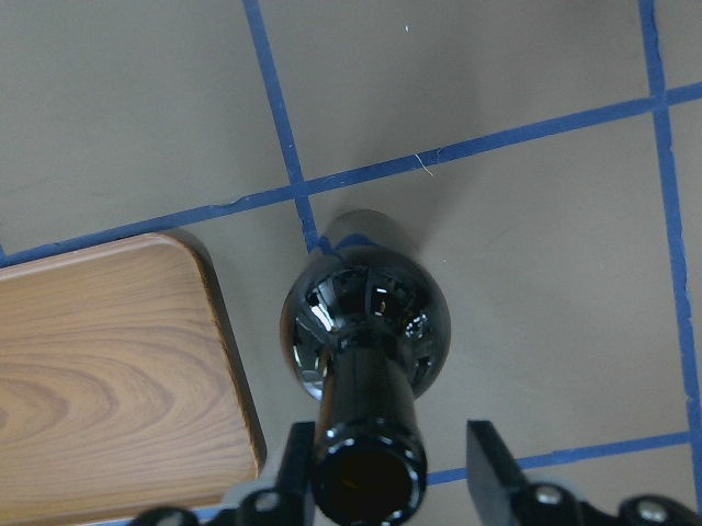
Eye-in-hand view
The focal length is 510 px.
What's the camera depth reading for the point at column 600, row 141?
Approximately 33.3 cm.

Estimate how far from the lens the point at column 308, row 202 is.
Approximately 35.8 cm.

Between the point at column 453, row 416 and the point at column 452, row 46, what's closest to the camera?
The point at column 452, row 46.

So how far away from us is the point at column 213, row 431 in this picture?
Approximately 40.3 cm.

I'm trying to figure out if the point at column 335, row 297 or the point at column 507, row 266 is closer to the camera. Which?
The point at column 335, row 297.

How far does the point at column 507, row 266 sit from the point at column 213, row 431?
Approximately 26.0 cm.

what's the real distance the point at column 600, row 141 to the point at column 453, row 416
Approximately 22.1 cm.

